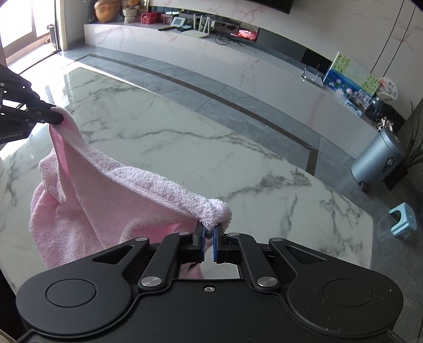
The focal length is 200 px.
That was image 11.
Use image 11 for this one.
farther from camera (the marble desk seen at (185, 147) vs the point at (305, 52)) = The point at (305, 52).
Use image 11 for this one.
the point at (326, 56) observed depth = 1012 millimeters.
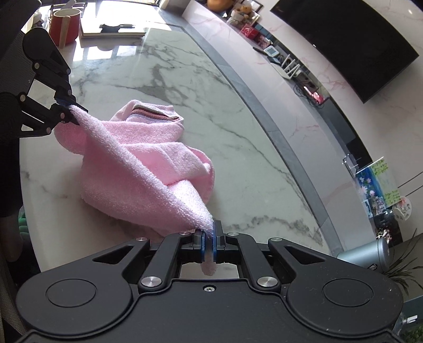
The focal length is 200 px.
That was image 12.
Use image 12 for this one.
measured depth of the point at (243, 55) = 1531 millimeters.
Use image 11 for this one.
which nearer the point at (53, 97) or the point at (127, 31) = The point at (53, 97).
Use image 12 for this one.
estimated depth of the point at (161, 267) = 64 millimeters.
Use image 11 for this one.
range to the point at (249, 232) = 321 millimeters.
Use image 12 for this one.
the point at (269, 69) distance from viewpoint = 1404 millimeters.
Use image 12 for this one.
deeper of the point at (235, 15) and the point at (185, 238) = The point at (235, 15).
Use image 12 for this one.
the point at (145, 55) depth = 455 millimeters.
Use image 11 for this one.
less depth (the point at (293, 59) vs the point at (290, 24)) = The point at (290, 24).
